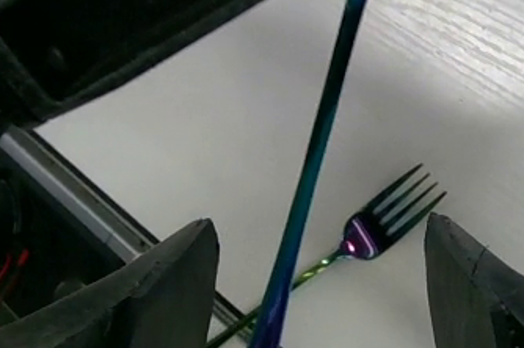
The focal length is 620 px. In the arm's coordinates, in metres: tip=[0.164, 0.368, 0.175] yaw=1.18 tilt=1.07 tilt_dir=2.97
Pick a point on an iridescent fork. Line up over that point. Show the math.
Iridescent fork: pixel (386, 218)
Going straight down, the gripper lands at: (456, 238)
Offset right in the picture ≈ -0.032 m
Offset up in the picture ≈ 0.010 m
Picture right, in the arm's axes = (cos(yaw), sin(yaw)) = (cos(1.18), sin(1.18)) = (0.381, 0.925)
Picture up, in the arm's axes = (-sin(yaw), cos(yaw)) = (-0.925, 0.381)
Move = offset right × picture right + offset up × picture up = -0.032 × (0.381, 0.925) + 0.010 × (-0.925, 0.381) = (-0.021, -0.026) m
New position = tip + move = (0.164, 0.368) + (-0.021, -0.026) = (0.143, 0.342) m
Length of the move = √((-0.021)² + (-0.026)²) = 0.033 m
Lined up already (within 0.02 m)? 0.033 ≥ 0.02, so no
